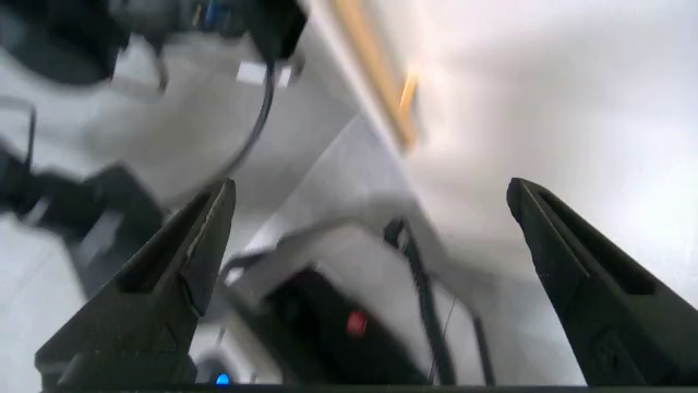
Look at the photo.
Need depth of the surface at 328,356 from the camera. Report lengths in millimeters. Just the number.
642
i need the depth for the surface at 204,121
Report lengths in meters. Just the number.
0.718
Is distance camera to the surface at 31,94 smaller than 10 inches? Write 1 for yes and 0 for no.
0
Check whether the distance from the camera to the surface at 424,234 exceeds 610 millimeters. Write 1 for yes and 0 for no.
1
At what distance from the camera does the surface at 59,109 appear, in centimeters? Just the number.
58.0
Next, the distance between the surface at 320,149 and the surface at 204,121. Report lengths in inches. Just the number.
12.8
